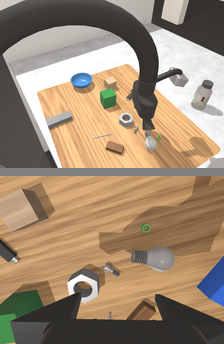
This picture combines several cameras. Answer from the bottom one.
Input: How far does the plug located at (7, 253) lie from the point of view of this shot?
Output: 17.9 cm.
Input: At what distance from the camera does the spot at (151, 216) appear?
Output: 16.9 cm.
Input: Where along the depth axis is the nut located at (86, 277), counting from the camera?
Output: 17.5 cm.
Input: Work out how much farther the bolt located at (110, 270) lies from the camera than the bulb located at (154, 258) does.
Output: 2.6 cm.
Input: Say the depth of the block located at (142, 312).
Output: 20.3 cm.
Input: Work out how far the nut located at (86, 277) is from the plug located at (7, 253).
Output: 10.7 cm.
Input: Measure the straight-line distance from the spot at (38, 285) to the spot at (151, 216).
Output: 18.2 cm.
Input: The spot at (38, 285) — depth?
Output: 20.3 cm.
